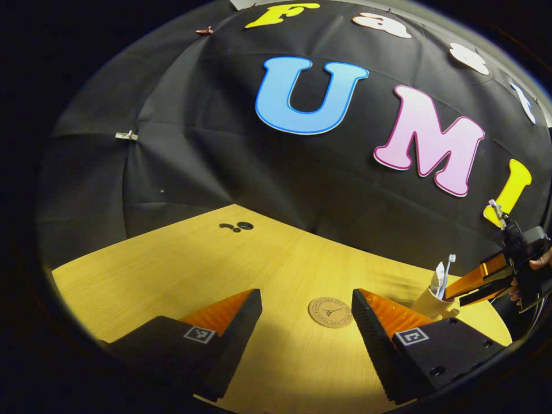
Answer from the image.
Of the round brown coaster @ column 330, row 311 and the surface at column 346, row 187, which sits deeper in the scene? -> The more distant is the surface at column 346, row 187.
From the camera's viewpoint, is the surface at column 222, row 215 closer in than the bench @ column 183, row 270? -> No
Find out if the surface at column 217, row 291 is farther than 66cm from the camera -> No
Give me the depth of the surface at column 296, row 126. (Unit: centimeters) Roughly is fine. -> That's 47cm.
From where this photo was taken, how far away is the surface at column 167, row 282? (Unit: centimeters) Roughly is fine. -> I'd estimate 25cm.
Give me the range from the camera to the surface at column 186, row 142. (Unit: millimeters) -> That's 577mm.
